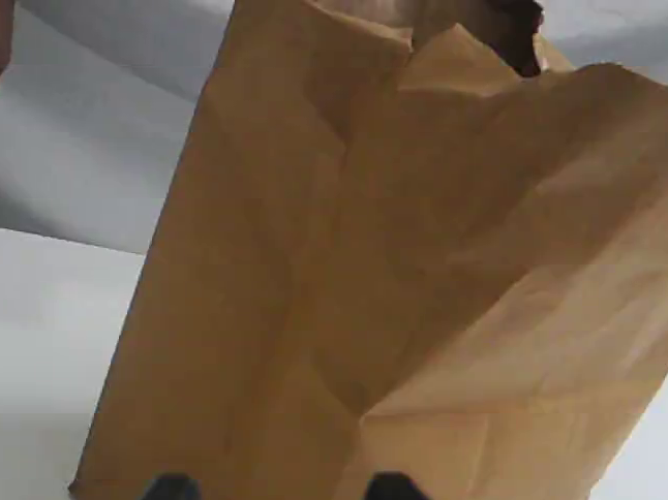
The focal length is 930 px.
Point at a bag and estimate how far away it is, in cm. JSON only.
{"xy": [456, 230], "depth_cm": 29.4}
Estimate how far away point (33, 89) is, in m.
1.251
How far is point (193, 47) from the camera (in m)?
1.266
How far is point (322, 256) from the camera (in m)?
0.328
